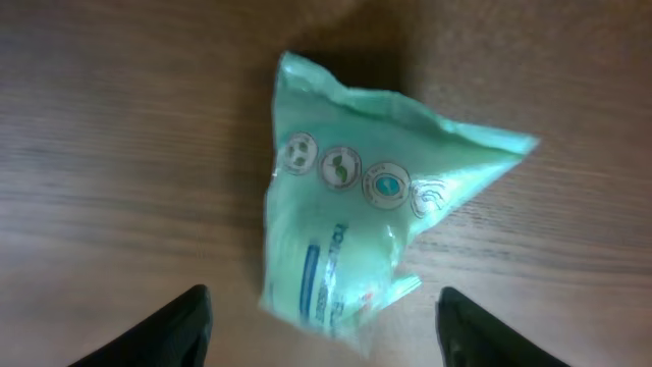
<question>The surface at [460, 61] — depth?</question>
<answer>12.4 centimetres</answer>
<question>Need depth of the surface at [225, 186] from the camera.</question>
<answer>14.1 centimetres</answer>
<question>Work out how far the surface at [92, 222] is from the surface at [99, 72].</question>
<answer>6.7 centimetres</answer>
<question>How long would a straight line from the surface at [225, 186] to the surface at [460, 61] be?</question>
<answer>10.6 centimetres</answer>
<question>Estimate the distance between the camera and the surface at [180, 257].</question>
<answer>15.8 centimetres</answer>
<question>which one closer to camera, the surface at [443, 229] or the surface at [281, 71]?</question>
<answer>The surface at [281, 71]</answer>
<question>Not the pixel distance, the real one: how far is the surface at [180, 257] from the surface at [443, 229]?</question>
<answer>12.8 centimetres</answer>
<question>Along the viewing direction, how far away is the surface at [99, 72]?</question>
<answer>11.5 centimetres</answer>
